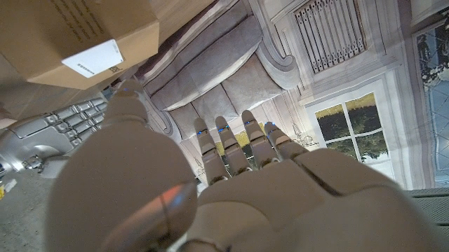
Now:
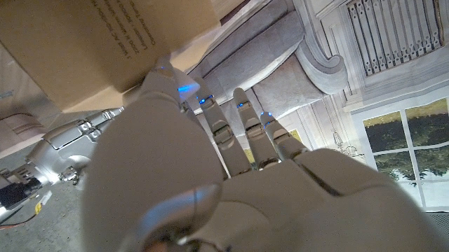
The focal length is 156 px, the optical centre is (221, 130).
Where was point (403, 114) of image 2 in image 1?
[344, 106]
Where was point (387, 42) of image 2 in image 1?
[327, 45]
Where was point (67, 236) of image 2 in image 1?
[35, 230]
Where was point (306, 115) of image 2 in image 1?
[270, 109]
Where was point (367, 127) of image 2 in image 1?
[318, 118]
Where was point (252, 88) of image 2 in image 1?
[221, 84]
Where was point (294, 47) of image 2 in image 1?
[254, 47]
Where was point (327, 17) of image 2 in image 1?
[279, 22]
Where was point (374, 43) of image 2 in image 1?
[317, 46]
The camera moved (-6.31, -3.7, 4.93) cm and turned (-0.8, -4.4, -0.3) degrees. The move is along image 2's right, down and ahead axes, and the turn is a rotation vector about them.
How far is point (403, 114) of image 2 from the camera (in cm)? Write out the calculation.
In image 1: (344, 106)
Lens distortion: small
Without the rotation = (344, 106) rotated by (0.8, 4.4, 0.3) degrees = (365, 103)
Parallax in x = 365 − 403 = -38 px
Pixels from centre = 365 − 221 = 144 px
Depth = (focal length × move right − pixels from centre × move ahead) ÷ parallax = (156 × (-6.31) − 144 × 4.93) ÷ (-38) = (-984.36 − 709.92) ÷ (-38) = -1694.28 ÷ (-38) = 44.6 cm
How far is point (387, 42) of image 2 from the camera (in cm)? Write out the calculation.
In image 1: (327, 45)
Lens distortion: small, but non-square pixels can throw off triangulation
Depth ≈ 39.1 cm
